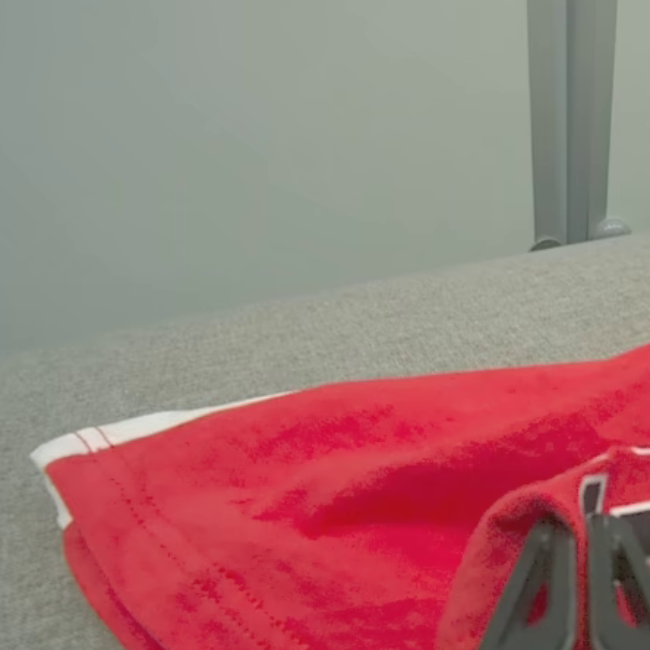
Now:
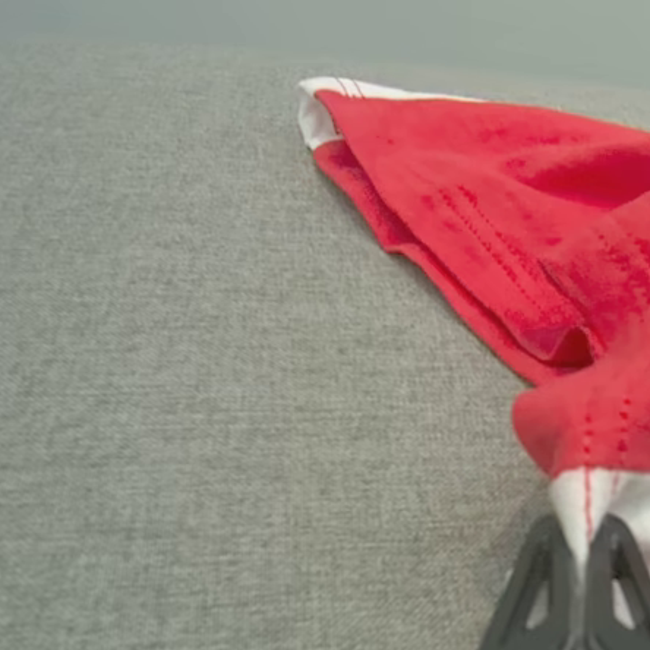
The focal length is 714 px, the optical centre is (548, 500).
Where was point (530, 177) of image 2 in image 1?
[312, 517]
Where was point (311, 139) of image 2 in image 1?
[61, 514]
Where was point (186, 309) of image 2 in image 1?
out of view
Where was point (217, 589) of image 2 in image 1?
out of view
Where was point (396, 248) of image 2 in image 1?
out of view
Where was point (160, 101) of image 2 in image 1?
out of view
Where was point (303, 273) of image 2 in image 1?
out of view
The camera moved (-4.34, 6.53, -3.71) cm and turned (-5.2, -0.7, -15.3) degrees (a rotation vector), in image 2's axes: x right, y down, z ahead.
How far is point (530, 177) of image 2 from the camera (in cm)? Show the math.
Same point in image 1: (312, 517)
Lens distortion: small
Without the rotation = (312, 517) rotated by (5.2, 0.7, 15.3) degrees = (333, 391)
Shift in y = 391 - 177 = 214 px
Pixels from centre = 391 - 500 = -109 px
Depth = (focal length * move down - pixels from centre * move ahead) / shift = (714 * 6.53 - (-109) * (-3.71)) / 214 = (4662.42 - 404.39) / 214 = 4258.03 / 214 = 19.9 cm
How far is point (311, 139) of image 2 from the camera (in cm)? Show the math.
Same point in image 1: (61, 514)
Lens distortion: too large to triangulate
Estimated depth ≈ 21.8 cm
